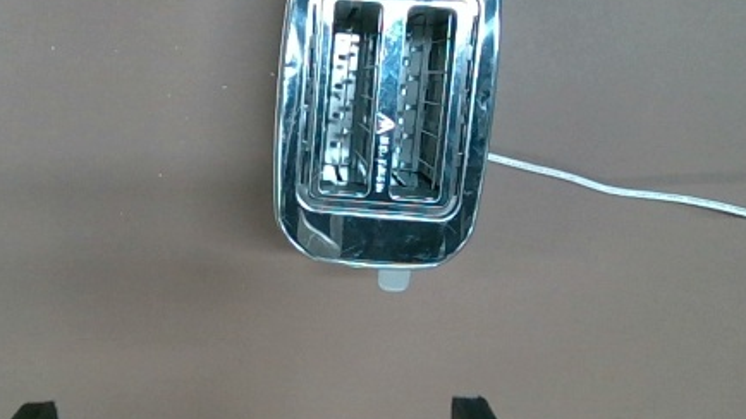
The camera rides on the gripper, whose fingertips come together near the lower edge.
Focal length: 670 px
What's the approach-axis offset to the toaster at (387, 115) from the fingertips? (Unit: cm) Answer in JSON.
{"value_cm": 32.5}
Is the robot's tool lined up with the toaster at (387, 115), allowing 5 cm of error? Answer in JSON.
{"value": false}
